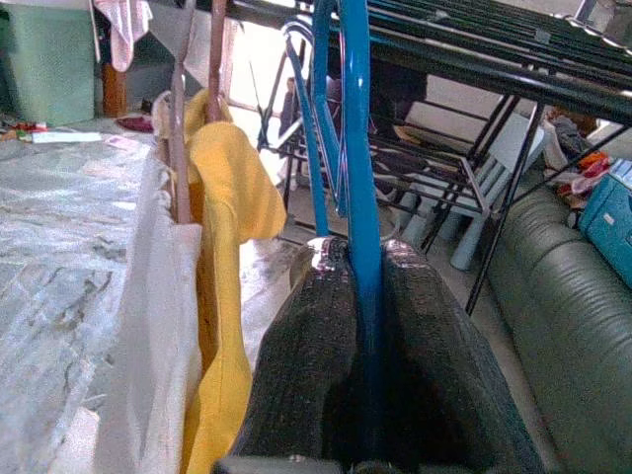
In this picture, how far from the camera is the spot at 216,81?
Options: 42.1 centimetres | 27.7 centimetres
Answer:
27.7 centimetres
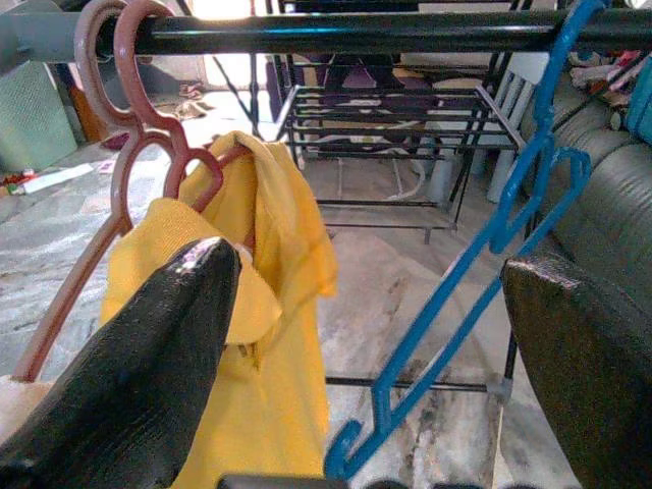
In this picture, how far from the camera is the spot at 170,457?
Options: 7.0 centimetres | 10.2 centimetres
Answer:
7.0 centimetres
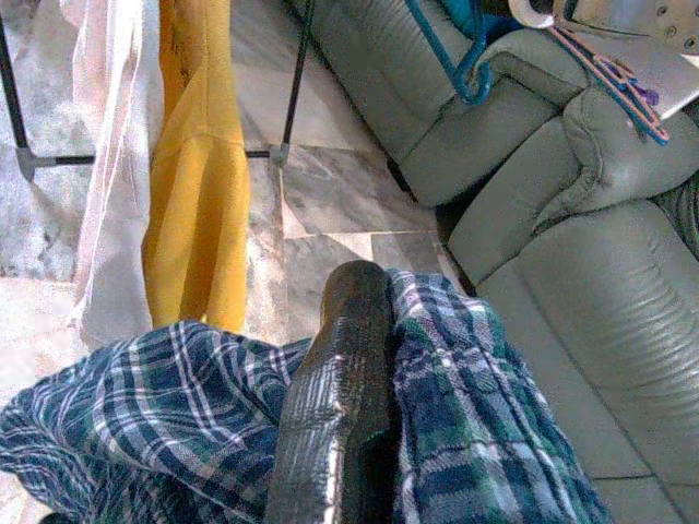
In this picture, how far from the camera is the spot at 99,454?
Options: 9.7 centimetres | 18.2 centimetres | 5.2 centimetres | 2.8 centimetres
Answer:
9.7 centimetres
